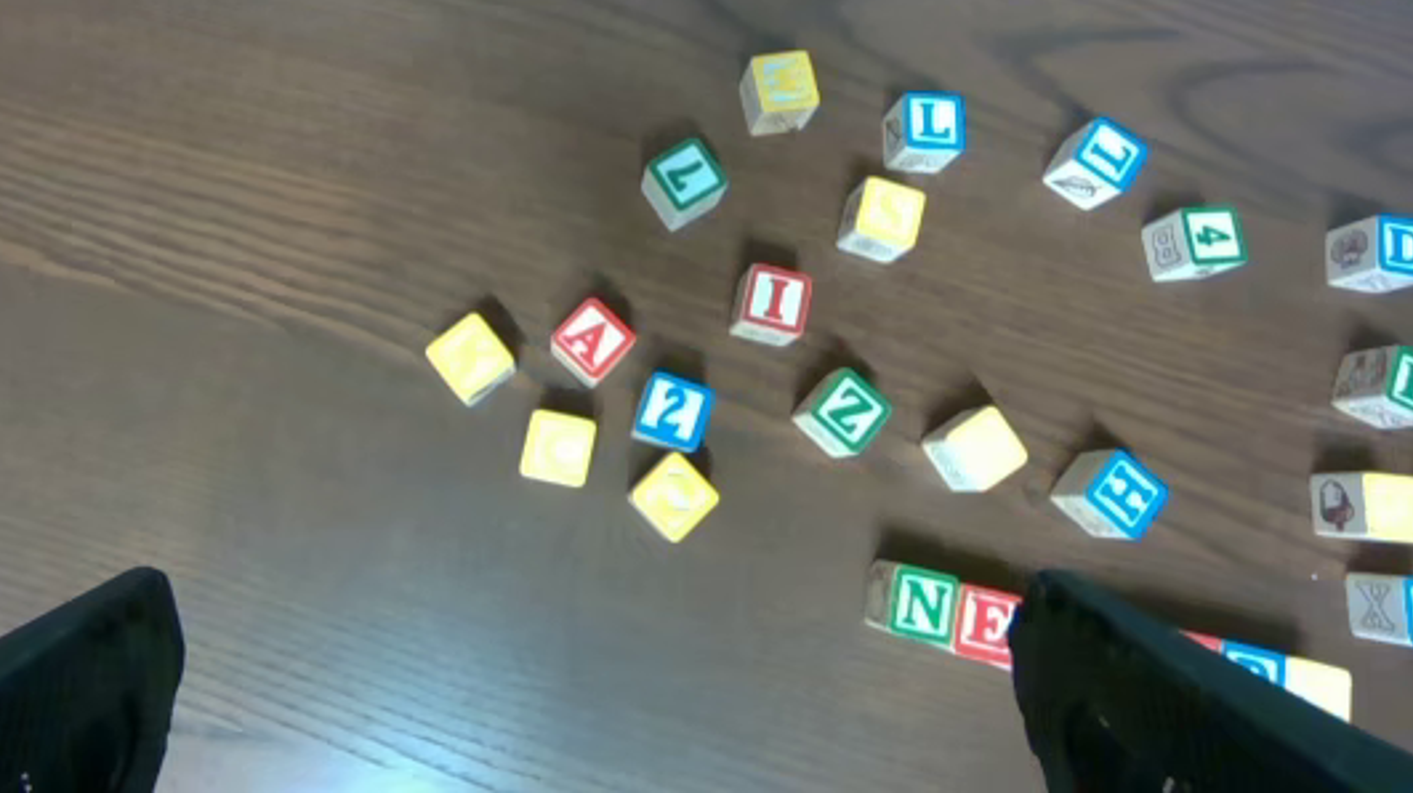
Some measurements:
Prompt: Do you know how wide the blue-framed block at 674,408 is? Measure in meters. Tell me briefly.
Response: roughly 0.032 m

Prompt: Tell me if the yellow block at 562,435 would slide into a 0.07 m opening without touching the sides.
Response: yes

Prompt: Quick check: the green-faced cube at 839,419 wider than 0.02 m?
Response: yes

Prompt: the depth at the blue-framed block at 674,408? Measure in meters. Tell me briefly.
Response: 0.398 m from the camera.

